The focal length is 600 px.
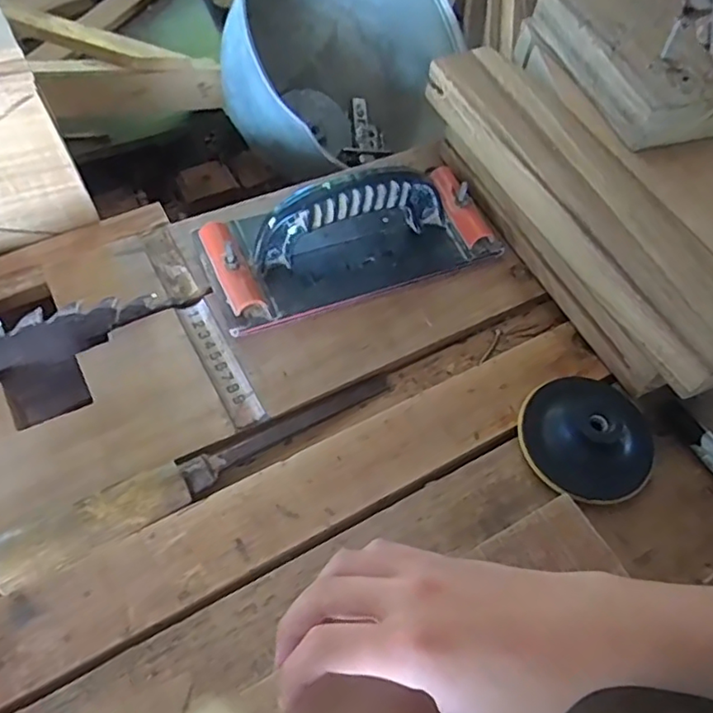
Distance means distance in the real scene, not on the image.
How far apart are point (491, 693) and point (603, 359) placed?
0.26 m

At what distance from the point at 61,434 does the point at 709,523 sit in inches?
16.40

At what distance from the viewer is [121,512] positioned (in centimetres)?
34.3

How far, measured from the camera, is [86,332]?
417mm

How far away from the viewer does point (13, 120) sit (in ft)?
1.33

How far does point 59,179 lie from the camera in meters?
0.46

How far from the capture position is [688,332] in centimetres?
36.1

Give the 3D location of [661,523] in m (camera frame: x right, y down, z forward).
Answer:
(0.192, 0.106, 0.362)

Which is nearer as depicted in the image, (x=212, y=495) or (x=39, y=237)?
(x=212, y=495)

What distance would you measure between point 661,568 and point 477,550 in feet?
0.40

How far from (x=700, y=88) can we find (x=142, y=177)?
604 millimetres

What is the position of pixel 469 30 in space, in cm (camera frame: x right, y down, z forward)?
(41.4, -117.0, 216.8)

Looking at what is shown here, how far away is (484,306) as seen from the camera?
0.45 metres

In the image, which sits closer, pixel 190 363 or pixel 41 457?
pixel 41 457

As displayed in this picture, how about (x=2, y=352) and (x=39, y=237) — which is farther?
(x=39, y=237)

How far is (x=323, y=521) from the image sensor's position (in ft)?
1.18

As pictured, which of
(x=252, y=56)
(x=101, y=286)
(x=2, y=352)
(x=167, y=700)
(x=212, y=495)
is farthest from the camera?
(x=252, y=56)

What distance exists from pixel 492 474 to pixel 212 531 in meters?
0.18

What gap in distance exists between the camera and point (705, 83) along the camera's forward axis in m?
0.44

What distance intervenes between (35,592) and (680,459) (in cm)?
40.3

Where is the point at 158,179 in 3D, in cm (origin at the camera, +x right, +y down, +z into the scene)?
(-24.0, -21.5, 75.1)

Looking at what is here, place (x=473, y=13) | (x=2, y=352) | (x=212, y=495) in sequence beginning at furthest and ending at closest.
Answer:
(x=473, y=13) > (x=2, y=352) > (x=212, y=495)

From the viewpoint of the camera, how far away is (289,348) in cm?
42.5
